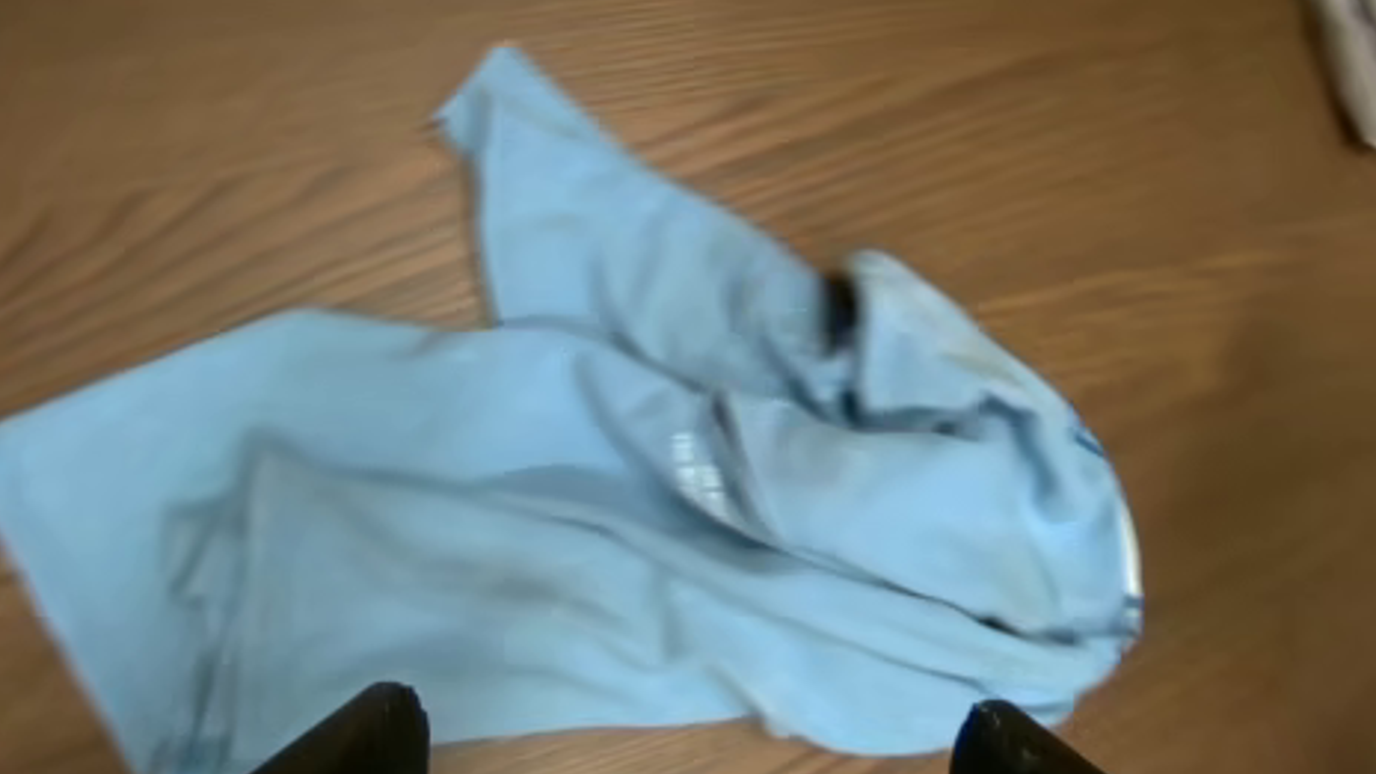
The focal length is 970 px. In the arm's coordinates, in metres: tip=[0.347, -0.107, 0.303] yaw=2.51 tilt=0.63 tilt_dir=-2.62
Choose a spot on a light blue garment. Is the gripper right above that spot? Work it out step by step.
Light blue garment: pixel (716, 496)
Spot straight below the gripper: (474, 561)
Gap right in the picture ~ 0.091 m
Gap up in the picture ~ 0.027 m
Picture right, in the arm's axes = (cos(yaw), sin(yaw)) = (cos(2.51), sin(2.51)) = (-0.807, 0.590)
Picture up, in the arm's axes = (-sin(yaw), cos(yaw)) = (-0.590, -0.807)
Move = gap right * picture right + gap up * picture up = 0.091 * (-0.807, 0.590) + 0.027 * (-0.590, -0.807) = (-0.089, 0.032) m
New position = tip + move = (0.347, -0.107) + (-0.089, 0.032) = (0.258, -0.075) m
Distance to move = sqrt((-0.089)**2 + 0.032**2) = 0.095 m
Lined up (within 0.02 m)? 0.095 >= 0.02, so no
